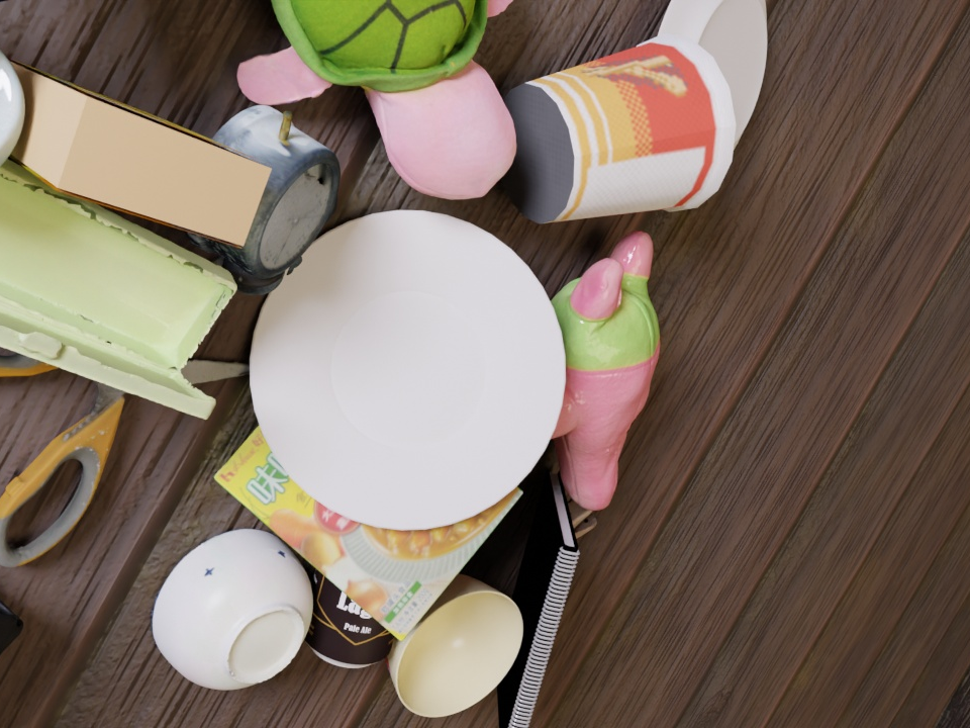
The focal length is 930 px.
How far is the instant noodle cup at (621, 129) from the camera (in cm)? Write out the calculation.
Edges: (516, 126), (736, 126)
True span ≈ 15.4 cm
Apparent span = 736 - 516 = 220 px
Depth = focal length * true span / apparent span = 930 * 15.4 / 220 = 65.1 cm
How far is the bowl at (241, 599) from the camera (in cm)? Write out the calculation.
Edges: (152, 608), (313, 608)
True span ≈ 11.2 cm
Apparent span = 313 - 152 = 161 px
Depth = focal length * true span / apparent span = 930 * 11.2 / 161 = 64.7 cm
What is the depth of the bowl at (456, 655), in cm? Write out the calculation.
Edges: (509, 596), (406, 709)
True span ≈ 12.6 cm
Apparent span = sqrt((509 - 406)^2 + (709 - 596)^2) = 153 px
Depth = focal length * true span / apparent span = 930 * 12.6 / 153 = 76.6 cm
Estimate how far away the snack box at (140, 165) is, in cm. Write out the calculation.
Edges: (24, 120), (257, 212)
True span ≈ 11.9 cm
Apparent span = sqrt((257 - 24)^2 + (212 - 120)^2) = 251 px
Depth = focal length * true span / apparent span = 930 * 11.9 / 251 = 44.1 cm
